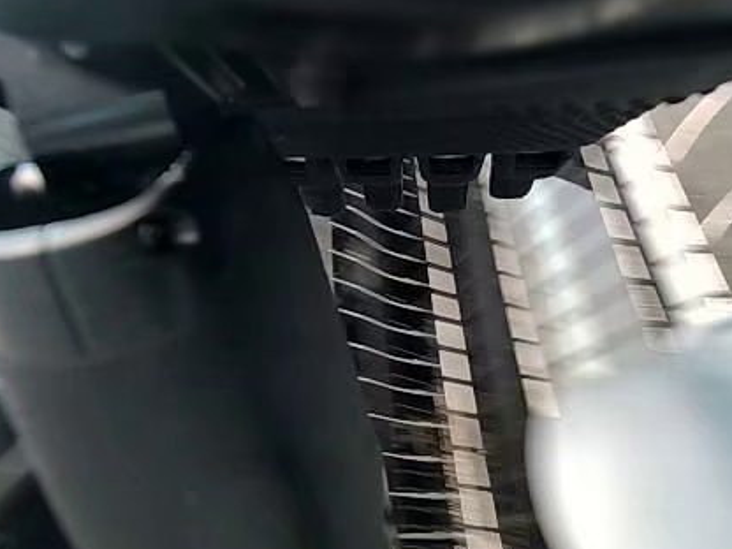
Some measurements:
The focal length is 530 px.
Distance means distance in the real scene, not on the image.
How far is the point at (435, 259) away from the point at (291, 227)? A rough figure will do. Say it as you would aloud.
Thirty centimetres

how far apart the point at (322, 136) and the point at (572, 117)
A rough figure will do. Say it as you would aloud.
Four centimetres

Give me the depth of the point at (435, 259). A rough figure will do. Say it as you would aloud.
Thirty-six centimetres

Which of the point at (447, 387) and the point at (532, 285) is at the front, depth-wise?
The point at (447, 387)

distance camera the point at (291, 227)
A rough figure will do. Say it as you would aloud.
Six centimetres

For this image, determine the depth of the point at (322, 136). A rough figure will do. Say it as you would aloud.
Eight centimetres

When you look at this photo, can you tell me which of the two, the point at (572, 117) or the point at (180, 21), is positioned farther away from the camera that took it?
The point at (572, 117)

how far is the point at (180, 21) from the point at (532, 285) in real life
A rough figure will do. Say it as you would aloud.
Thirty-five centimetres

